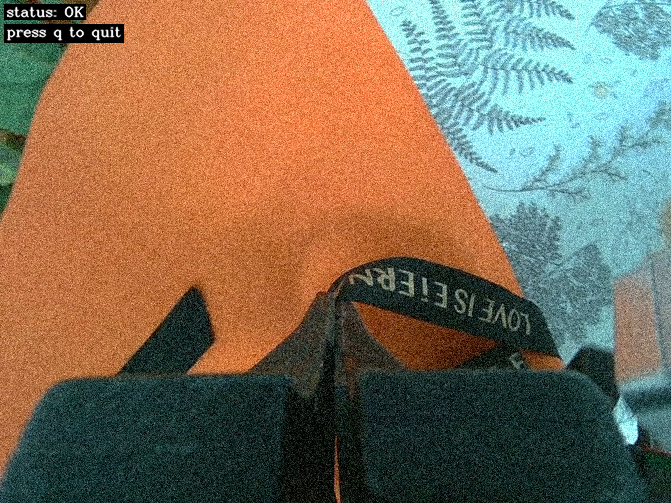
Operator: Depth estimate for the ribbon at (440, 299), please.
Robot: 18.3cm
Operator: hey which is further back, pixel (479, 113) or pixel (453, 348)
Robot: pixel (479, 113)
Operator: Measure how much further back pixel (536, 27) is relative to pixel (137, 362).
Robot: 5.4cm
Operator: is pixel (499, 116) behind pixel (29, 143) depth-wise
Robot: yes
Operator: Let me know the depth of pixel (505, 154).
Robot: 23.6cm
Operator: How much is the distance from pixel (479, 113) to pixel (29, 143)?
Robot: 22.2cm
